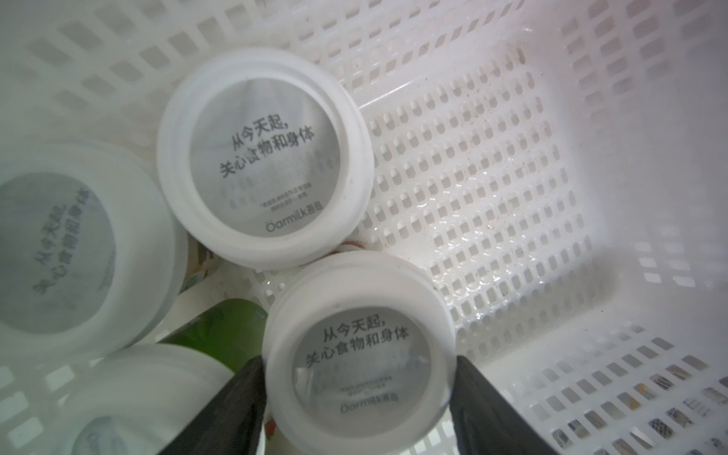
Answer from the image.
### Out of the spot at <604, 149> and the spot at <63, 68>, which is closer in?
The spot at <63, 68>.

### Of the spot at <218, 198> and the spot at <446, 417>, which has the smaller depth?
The spot at <218, 198>.

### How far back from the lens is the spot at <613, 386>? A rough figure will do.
16 centimeters.

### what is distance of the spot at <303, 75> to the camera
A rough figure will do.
8 centimeters.

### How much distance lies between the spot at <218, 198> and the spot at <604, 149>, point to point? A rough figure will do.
22 centimeters.

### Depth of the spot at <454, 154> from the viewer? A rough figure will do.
17 centimeters.

